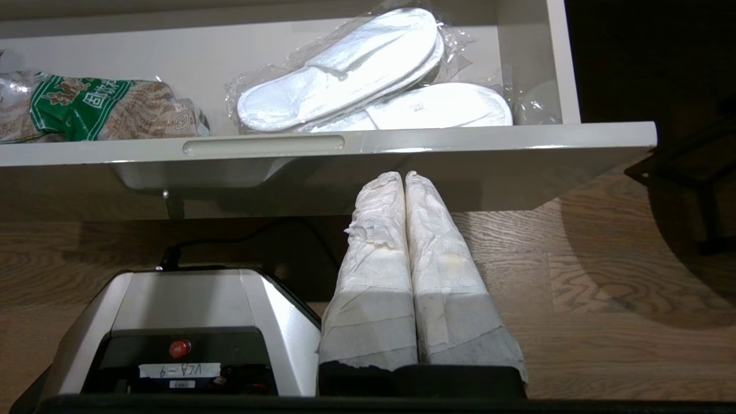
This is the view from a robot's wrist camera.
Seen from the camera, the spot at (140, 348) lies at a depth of 59.5 centimeters.
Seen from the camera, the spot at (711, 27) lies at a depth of 90.7 centimeters.
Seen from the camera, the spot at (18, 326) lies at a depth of 86.2 centimeters.
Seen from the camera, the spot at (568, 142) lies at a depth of 27.3 centimeters.
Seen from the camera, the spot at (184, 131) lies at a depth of 42.8 centimeters.
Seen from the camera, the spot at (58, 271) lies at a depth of 88.4 centimeters.
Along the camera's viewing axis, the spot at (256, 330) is 58.5 centimeters out.
